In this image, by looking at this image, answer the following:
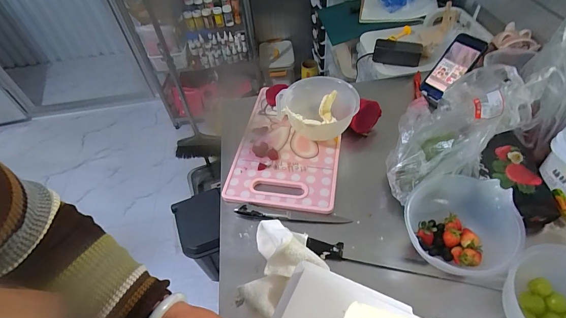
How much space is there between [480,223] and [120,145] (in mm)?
1823

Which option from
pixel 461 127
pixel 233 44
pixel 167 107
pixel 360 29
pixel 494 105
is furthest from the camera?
pixel 167 107

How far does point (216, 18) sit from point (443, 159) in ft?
4.597

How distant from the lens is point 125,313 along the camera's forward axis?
35.3cm

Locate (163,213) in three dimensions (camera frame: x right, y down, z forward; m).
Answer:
(-0.580, 0.262, 1.504)

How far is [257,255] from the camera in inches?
21.24

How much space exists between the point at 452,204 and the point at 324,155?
257mm

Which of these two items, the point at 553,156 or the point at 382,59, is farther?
the point at 382,59

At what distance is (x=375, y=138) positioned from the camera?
2.533 feet

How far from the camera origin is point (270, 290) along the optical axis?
1.557 feet

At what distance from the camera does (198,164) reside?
5.061ft

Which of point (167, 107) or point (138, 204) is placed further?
point (167, 107)

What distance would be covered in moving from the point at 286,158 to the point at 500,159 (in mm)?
414

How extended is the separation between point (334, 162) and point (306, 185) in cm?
8.0

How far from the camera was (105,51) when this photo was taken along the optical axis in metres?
2.306

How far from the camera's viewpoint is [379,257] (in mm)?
537

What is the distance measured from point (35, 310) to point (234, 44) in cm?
144.2

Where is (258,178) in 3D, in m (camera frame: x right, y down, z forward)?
(-0.050, 0.040, 0.637)

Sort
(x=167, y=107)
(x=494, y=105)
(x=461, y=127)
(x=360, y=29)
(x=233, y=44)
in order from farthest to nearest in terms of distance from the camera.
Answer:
(x=167, y=107) → (x=233, y=44) → (x=360, y=29) → (x=461, y=127) → (x=494, y=105)

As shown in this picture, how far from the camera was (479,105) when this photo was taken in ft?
1.500

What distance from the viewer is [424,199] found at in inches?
20.82

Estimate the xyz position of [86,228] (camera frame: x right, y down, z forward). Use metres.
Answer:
(-0.254, 0.089, 0.400)

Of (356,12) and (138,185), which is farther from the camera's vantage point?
(138,185)
